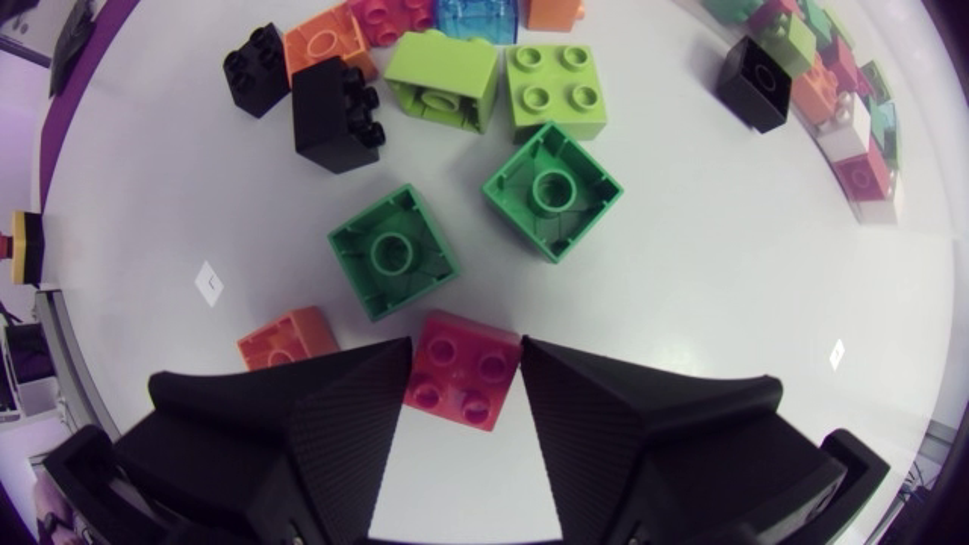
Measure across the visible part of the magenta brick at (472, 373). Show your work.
Actual span ≈ 3.1 cm
Opposite edges: (413, 355), (509, 385)
Span in pixels = √((509 - 413)² + (385 - 355)²) = 101 px
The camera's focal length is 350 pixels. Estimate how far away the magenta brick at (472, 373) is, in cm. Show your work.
Depth = focal length · actual span / span in pixels = 350 · 3.1 / 101 = 10.7 cm
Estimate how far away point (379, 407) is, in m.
0.09
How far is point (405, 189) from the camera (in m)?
0.10
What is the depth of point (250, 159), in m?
0.13
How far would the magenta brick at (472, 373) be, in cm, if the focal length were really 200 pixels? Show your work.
Depth = focal length · actual span / span in pixels = 200 · 3.1 / 101 = 6.1 cm
